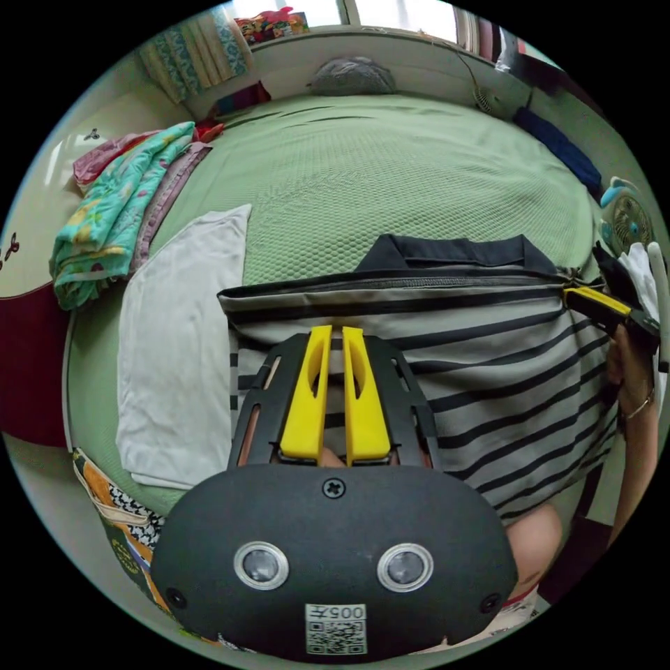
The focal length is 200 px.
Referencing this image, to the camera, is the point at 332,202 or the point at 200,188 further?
the point at 200,188

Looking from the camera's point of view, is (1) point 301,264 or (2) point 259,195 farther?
(2) point 259,195

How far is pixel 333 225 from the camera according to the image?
0.721 ft

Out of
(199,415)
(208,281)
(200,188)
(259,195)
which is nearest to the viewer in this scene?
(199,415)

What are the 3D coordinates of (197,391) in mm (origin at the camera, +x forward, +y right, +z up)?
(193, -170, -64)

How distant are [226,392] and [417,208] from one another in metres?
0.33

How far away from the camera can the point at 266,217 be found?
24.5cm

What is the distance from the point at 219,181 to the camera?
321 millimetres

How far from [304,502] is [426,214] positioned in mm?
298

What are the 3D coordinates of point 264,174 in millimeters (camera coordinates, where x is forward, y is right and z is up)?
(290, -146, 323)

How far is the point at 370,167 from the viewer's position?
0.26 meters

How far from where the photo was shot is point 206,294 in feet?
0.70

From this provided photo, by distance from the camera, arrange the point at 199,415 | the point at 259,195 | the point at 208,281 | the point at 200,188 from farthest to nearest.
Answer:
the point at 200,188 > the point at 259,195 > the point at 208,281 > the point at 199,415

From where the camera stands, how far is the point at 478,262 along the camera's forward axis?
0.624ft

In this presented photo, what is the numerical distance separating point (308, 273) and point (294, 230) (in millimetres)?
76

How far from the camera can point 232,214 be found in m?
0.26

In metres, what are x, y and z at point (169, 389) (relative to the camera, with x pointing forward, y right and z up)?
(0.199, -0.227, -0.069)

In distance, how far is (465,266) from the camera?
0.19 m

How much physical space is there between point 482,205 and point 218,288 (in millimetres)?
411

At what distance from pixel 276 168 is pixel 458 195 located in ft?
1.11

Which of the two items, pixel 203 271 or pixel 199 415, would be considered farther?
pixel 203 271

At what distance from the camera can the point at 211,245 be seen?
0.797 ft

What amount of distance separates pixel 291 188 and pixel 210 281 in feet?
0.64
